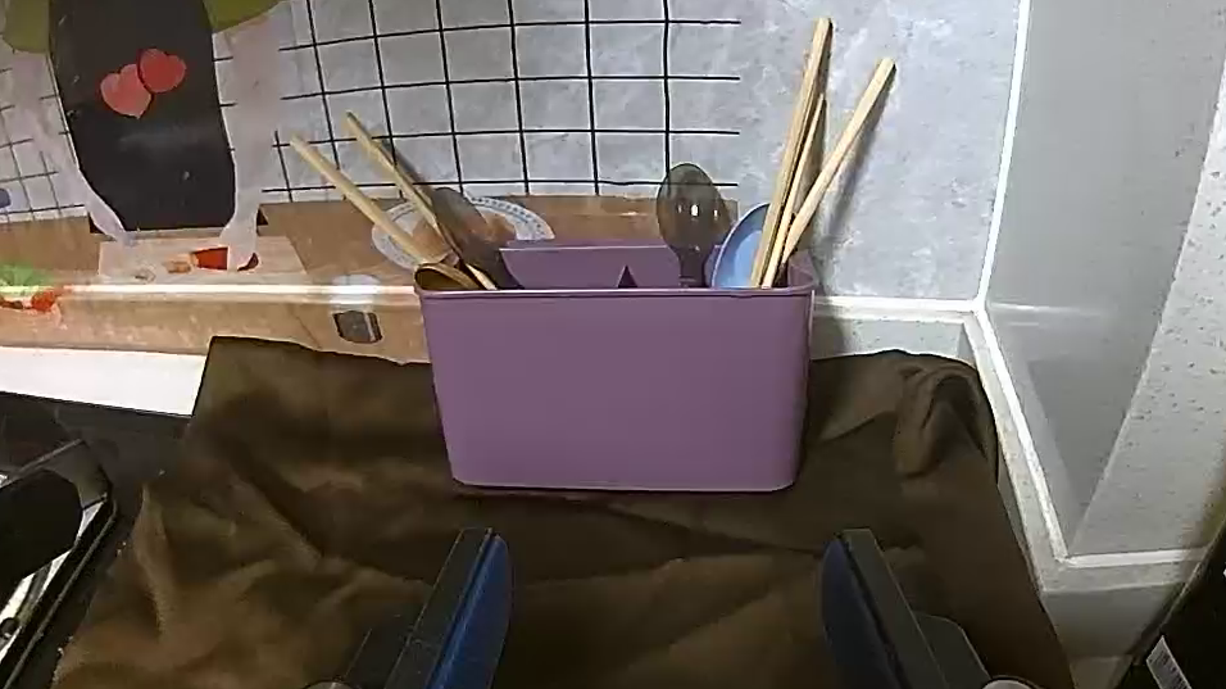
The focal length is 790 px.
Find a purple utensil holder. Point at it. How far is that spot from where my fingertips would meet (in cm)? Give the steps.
Where the fingertips would meet: pixel (672, 561), depth ≈ 12.9 cm
Purple utensil holder: pixel (566, 380), depth ≈ 36.9 cm
Forward = object depth − fingertip depth = 36.9 − 12.9 = 24.0 cm
Right of the fingertips ≈ -4.8 cm
Down from the fingertips ≈ -1.9 cm
Total distance = √(forward² + right² + down²) = √(24.0² + (-4.8)² + (-1.9)²) = 24.5 cm
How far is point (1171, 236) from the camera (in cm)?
21.8
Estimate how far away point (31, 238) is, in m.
0.503
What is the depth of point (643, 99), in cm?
40.6
